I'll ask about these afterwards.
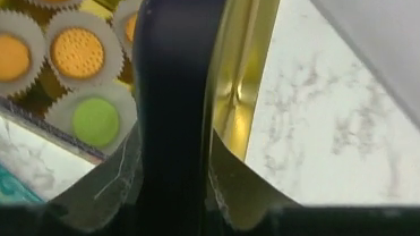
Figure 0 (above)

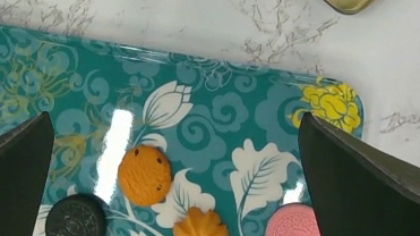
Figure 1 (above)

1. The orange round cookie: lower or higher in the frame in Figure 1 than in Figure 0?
Lower
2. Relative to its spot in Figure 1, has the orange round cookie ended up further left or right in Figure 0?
Left
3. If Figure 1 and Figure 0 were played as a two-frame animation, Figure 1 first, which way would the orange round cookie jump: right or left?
Left
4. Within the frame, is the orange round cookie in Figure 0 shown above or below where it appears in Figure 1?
Above
